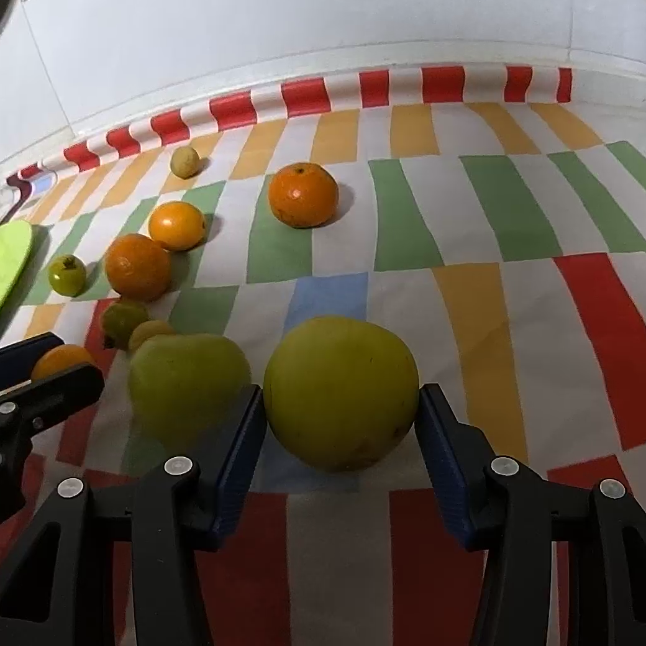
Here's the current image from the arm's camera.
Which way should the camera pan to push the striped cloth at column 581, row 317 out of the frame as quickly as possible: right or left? left
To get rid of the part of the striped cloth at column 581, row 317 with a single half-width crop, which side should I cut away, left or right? right
